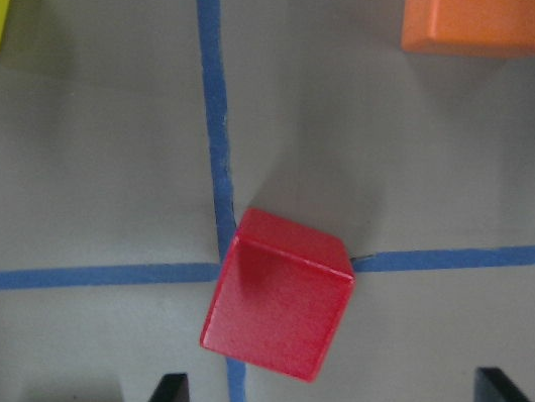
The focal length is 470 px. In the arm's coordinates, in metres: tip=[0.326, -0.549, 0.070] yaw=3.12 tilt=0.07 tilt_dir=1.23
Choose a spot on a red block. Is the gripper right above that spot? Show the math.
Red block: at (286, 284)
Going straight down, the gripper lands at: (325, 346)
Error right in the picture ≈ -0.015 m
Error up in the picture ≈ 0.026 m
Picture right, in the arm's axes = (cos(yaw), sin(yaw)) = (cos(3.12), sin(3.12)) = (-1.000, 0.022)
Picture up, in the arm's axes = (-sin(yaw), cos(yaw)) = (-0.022, -1.000)
Move = error right × picture right + error up × picture up = -0.015 × (-1.000, 0.022) + 0.026 × (-0.022, -1.000) = (0.014, -0.026) m
Goal = tip + move = (0.326, -0.549) + (0.014, -0.026) = (0.340, -0.575) m
Length of the move = √(0.014² + (-0.026)²) = 0.030 m
Lined up (within 0.02 m)? 0.030 ≥ 0.02, so no
